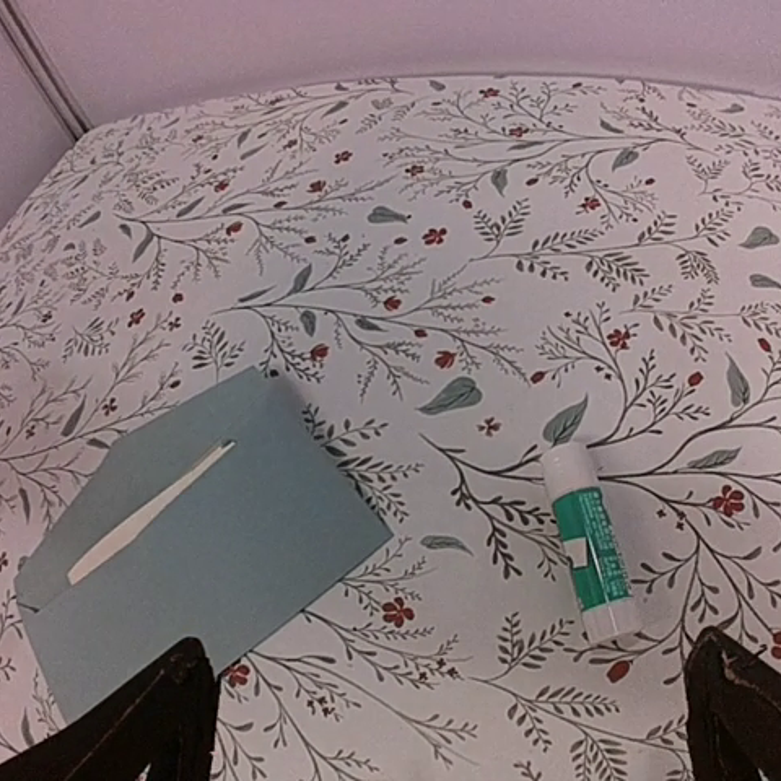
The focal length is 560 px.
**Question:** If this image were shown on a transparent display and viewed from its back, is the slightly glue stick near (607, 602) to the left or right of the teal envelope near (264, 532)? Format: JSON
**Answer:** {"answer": "left"}

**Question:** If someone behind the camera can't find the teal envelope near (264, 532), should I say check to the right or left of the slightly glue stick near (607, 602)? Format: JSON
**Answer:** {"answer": "left"}

